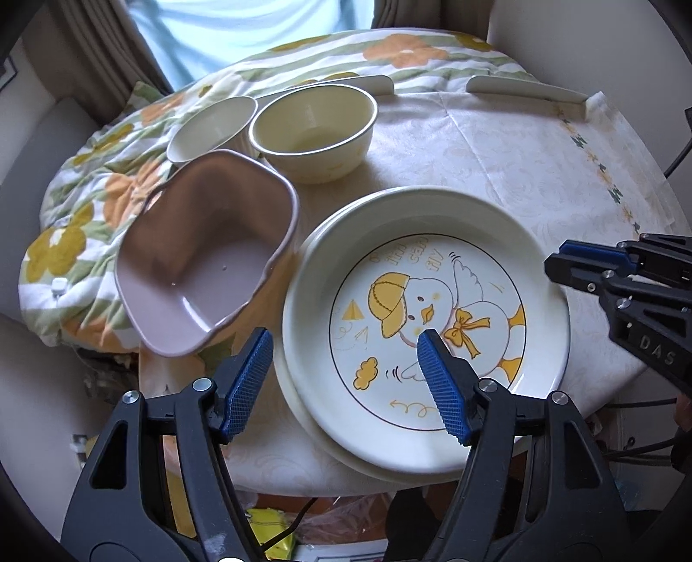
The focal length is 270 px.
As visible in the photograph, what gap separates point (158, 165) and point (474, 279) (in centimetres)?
80.3

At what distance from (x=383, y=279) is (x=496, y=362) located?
0.286 feet

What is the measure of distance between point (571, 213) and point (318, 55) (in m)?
0.94

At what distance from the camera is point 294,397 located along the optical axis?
13.7 centimetres

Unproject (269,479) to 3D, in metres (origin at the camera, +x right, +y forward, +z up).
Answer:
(-0.059, 0.148, -0.163)

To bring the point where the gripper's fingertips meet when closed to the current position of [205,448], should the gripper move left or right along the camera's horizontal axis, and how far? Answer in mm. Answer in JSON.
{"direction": "left", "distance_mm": 36}

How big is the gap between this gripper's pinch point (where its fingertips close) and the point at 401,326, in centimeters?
3.8

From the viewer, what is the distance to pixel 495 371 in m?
0.13

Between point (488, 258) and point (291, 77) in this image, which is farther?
point (291, 77)

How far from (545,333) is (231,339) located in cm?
23.2

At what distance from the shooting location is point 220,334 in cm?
15.0

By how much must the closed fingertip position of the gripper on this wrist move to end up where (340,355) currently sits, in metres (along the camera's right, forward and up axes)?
(-0.004, 0.016, -0.016)

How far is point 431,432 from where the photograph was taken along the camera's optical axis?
11.9 cm

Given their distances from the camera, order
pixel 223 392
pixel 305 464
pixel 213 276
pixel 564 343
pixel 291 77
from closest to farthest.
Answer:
pixel 223 392 < pixel 564 343 < pixel 305 464 < pixel 213 276 < pixel 291 77

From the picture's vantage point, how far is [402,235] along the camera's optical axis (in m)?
0.16

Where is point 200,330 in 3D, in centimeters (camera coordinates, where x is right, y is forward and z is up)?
(-13.0, 20.6, -5.6)

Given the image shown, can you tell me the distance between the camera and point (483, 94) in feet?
0.98

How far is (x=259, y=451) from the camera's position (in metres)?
0.16

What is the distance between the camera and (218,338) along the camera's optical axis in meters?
0.16

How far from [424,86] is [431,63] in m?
0.20

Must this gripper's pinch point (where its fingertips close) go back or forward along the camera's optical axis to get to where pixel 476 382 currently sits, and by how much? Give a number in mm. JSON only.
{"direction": "back", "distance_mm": 60}

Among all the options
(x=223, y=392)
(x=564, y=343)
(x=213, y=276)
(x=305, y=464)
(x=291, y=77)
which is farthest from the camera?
(x=291, y=77)

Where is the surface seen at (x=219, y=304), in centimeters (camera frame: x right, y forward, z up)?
(-11.5, 21.9, -3.4)

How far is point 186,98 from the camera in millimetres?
694

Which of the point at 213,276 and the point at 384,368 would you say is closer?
the point at 384,368

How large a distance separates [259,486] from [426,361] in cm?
17.4

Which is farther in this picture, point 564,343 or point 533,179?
point 533,179
